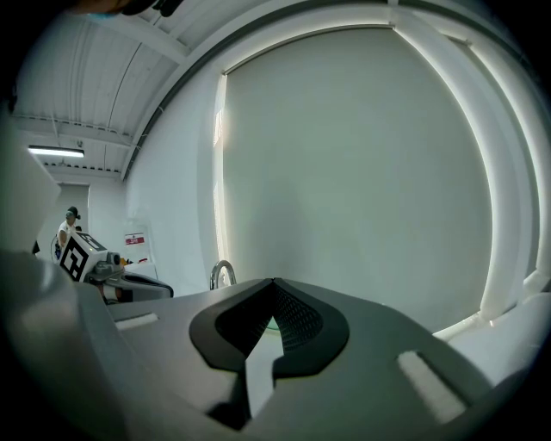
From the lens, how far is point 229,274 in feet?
1.332

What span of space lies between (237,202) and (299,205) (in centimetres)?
33.9

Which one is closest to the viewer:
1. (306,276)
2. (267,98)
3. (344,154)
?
(344,154)

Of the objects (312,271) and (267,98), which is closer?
(312,271)

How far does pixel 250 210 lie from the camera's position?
650mm

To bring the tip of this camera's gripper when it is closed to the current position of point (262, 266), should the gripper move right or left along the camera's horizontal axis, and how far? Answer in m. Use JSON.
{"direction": "left", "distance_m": 0.065}

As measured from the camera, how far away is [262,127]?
62.1cm

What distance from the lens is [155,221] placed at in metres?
0.845

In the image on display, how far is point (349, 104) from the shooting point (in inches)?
17.22

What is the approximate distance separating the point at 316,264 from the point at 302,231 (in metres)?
0.155

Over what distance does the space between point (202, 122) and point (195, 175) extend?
0.414 metres

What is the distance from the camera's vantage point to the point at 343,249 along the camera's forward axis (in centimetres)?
47.5

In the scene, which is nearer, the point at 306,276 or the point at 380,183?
the point at 380,183

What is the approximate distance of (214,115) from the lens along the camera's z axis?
70.2 cm

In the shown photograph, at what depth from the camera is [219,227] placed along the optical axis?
0.709m

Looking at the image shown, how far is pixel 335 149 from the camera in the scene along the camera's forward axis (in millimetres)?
481

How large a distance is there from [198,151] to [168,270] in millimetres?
854

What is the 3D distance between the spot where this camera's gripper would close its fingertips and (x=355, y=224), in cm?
47.1

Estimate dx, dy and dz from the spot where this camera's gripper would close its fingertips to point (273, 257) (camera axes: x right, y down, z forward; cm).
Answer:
(-0.9, 13.6, 49.0)

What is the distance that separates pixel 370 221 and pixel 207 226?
75.5 centimetres

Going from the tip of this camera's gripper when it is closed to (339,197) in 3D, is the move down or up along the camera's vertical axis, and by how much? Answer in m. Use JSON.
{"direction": "up", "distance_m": 0.130}

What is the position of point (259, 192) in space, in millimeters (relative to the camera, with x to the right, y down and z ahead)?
(-84, -121, 629)

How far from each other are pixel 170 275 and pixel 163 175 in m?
0.787

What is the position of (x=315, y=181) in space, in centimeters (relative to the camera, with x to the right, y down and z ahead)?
(16.2, -14.9, 52.0)

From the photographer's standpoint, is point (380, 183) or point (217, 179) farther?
point (217, 179)

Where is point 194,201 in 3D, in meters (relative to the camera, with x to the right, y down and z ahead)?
(-0.438, -0.080, 0.621)

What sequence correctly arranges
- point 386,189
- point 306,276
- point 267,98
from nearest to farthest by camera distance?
1. point 386,189
2. point 306,276
3. point 267,98
